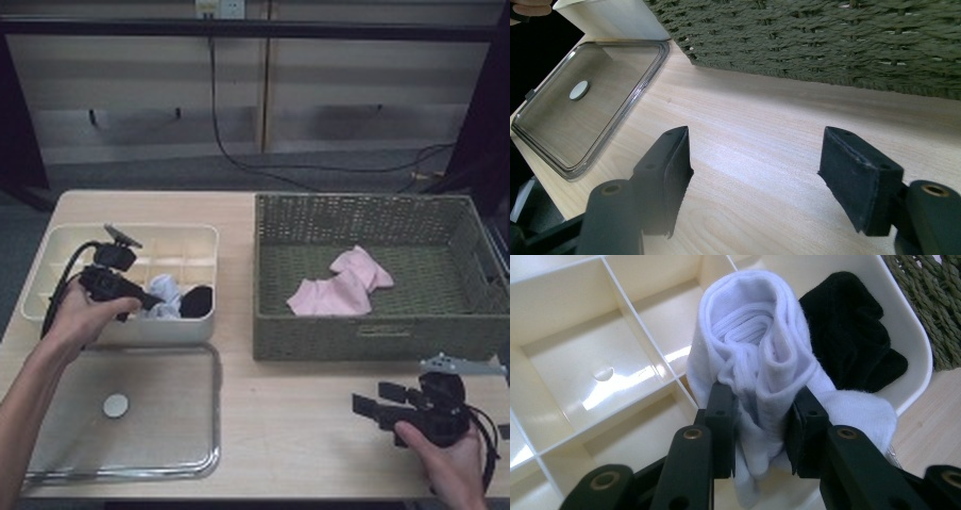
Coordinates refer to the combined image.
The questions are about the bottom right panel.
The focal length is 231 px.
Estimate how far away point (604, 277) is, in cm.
11.3
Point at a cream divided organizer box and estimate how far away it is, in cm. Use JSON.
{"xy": [590, 351], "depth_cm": 13.6}
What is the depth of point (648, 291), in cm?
14.7
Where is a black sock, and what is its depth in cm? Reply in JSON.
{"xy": [850, 335], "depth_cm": 11.7}
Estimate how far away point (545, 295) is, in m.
0.103
